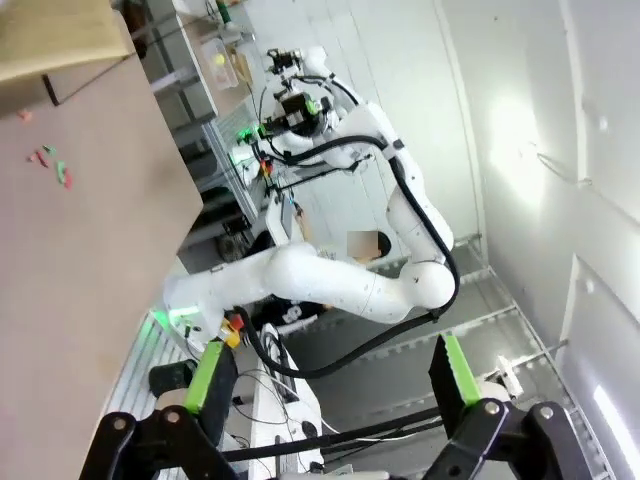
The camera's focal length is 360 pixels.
Going by depth from the camera, is the point at (278, 205) the nearer one relative to the point at (536, 330)?
Answer:
Yes.
Going by depth from the camera, is the point at (112, 83) the nearer one relative to the point at (559, 299)?
Answer:
Yes.
Going by depth from the camera, is the point at (526, 354) the nearer one relative to the point at (549, 94)?
Answer:
No.
Does the gap between the lens and the point at (112, 198) exceed 0.4 metres?
Answer:
Yes.
What's the spatial distance between the point at (536, 330) and the point at (549, 94) in meters?
Answer:
Around 2.18 metres.
